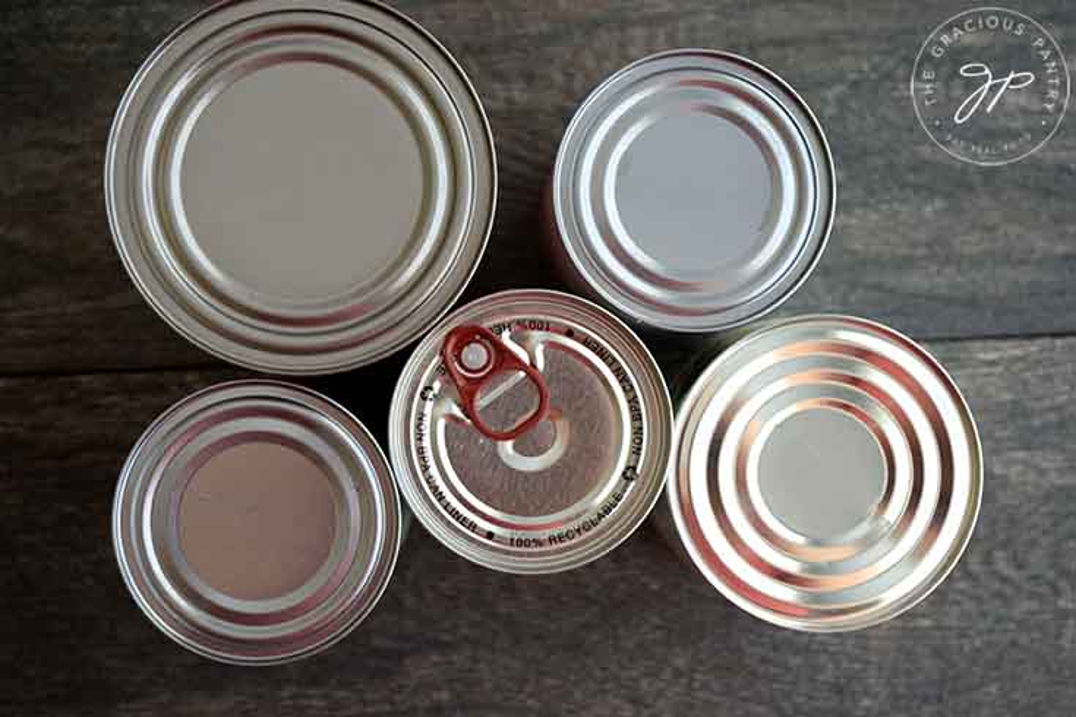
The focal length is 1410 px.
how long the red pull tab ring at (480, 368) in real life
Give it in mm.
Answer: My estimate is 32 mm.
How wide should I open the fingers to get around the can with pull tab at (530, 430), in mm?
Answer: It measures about 75 mm.
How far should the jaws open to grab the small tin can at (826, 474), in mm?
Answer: My estimate is 87 mm.
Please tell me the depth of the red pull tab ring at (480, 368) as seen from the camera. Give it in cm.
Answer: 36.3 cm or so.
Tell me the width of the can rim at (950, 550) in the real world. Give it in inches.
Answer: I'd say 3.4 in.
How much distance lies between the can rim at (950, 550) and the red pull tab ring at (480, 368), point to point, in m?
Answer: They're about 0.142 m apart.
